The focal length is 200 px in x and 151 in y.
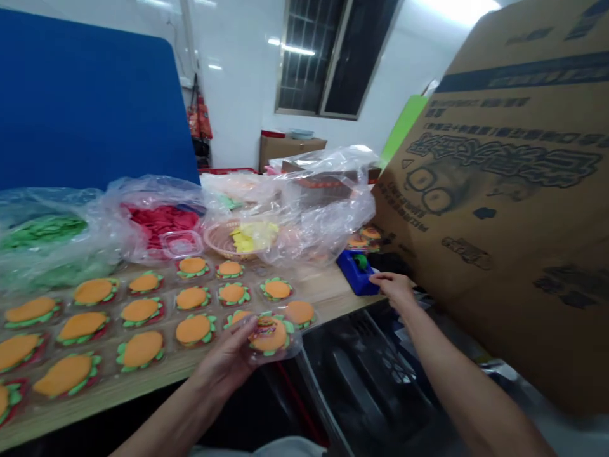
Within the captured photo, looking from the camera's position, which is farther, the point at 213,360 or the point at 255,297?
the point at 255,297

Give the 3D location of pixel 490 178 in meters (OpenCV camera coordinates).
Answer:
(0.548, -0.196, 0.667)

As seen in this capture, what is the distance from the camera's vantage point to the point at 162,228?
29.68 inches

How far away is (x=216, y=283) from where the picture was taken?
1.706 ft

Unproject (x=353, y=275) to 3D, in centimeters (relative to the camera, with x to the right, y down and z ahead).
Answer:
(15.3, 19.9, 66.3)

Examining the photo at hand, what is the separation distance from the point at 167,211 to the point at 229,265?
55.1cm

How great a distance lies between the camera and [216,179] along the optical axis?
1225mm

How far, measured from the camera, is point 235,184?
122.8 centimetres

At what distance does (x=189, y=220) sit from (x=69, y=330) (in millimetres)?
590

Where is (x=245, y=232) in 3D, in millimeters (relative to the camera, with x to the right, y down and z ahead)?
(-222, 18, 719)

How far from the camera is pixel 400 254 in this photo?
86.9 centimetres

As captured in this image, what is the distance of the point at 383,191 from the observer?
3.340 feet

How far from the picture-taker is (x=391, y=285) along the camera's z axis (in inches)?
20.66

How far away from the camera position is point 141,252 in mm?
550

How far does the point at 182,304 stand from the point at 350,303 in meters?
0.447

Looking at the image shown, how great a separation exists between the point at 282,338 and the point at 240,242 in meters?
0.523

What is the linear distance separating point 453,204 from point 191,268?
35.21 inches

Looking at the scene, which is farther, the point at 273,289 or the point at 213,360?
the point at 273,289

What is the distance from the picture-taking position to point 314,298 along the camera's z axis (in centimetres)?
56.7

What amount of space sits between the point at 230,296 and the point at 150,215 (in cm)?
67.3
